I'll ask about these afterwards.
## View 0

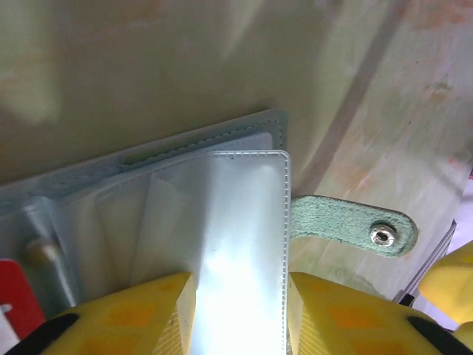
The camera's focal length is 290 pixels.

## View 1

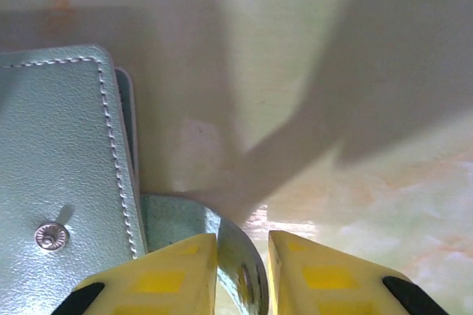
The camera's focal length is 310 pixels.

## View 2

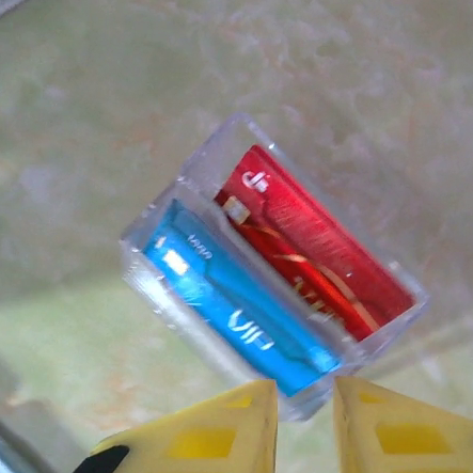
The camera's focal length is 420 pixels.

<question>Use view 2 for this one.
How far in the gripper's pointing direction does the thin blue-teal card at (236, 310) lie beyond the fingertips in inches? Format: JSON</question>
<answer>{"value_in": 3.0}</answer>
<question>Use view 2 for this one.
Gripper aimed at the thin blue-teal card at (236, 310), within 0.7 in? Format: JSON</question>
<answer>{"value": false}</answer>
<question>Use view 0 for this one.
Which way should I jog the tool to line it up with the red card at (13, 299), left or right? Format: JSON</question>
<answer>{"value": "left"}</answer>
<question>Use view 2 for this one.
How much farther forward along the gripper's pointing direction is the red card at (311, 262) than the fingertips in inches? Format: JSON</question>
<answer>{"value_in": 2.9}</answer>
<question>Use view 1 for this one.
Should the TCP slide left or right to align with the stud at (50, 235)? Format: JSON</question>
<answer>{"value": "left"}</answer>
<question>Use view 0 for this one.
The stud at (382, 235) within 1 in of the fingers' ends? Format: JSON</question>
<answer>{"value": false}</answer>
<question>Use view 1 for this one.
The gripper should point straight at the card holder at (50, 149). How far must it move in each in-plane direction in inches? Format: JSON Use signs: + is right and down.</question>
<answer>{"right_in": -2.1, "down_in": -1.2}</answer>
